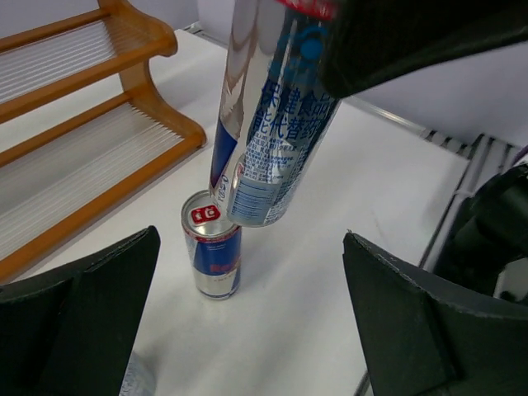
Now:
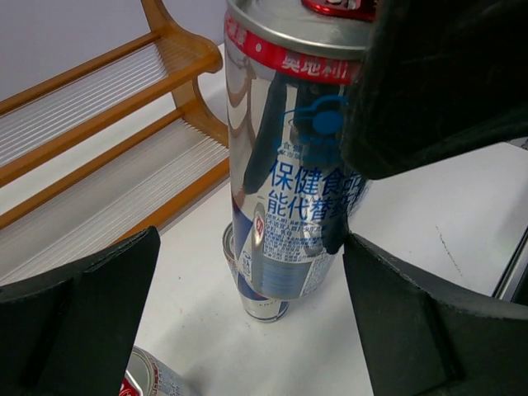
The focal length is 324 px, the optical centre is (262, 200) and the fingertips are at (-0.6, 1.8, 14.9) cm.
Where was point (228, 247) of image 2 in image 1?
[186, 219]
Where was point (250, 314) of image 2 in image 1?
[203, 293]
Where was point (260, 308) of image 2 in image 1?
[214, 284]
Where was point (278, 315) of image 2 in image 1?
[231, 292]
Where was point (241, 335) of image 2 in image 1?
[194, 313]
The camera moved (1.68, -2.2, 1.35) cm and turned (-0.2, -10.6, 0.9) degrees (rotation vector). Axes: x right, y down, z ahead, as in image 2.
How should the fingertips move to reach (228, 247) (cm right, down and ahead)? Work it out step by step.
In image 1: (186, 219)
Lens distortion: small
Corrected for the turn = (186, 219) rotated by (0.2, 10.6, -0.9) degrees = (248, 218)
Shift in y = 218 - 247 = -29 px
Pixels from centre = 218 - 200 = 18 px
Depth = (focal length * move down - pixels from centre * move ahead) / shift = (324 * (-2.2) - 18 * 1.35) / (-29) = (-712.8 - 24.3) / (-29) = -737.1 / (-29) = 25.4 cm
Right of the camera = (x - centre x) * depth / focal length = (228 - 262) * 25.4 / 324 = -2.7 cm
Down from the camera = (y - centre y) * depth / focal length = (247 - 200) * 25.4 / 324 = 3.7 cm
From the fingertips = (right, down, depth) - fingertips = (-2.7, 3.7, 25.4) - (-0.6, 1.8, 14.9) = (-2.1, 1.9, 10.5) cm
Is that point where the fingertips would close? no
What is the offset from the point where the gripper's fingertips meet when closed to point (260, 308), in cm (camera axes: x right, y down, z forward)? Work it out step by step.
In image 1: (214, 284)
Lens distortion: small
Corrected for the turn = (214, 284) rotated by (0.2, 10.6, -0.9) degrees = (276, 282)
Shift in y = 282 - 308 = -26 px
Pixels from centre = 282 - 200 = 82 px
Depth = (focal length * move down - pixels from centre * move ahead) / shift = (324 * (-2.2) - 82 * 1.35) / (-26) = (-712.8 - 110.7) / (-26) = -823.5 / (-26) = 31.7 cm
Right of the camera = (x - centre x) * depth / focal length = (260 - 262) * 31.7 / 324 = -0.2 cm
Down from the camera = (y - centre y) * depth / focal length = (308 - 200) * 31.7 / 324 = 10.6 cm
From the fingertips = (right, down, depth) - fingertips = (-0.2, 10.6, 31.7) - (-0.6, 1.8, 14.9) = (0.4, 8.8, 16.8) cm
Is that point where the fingertips would close? no
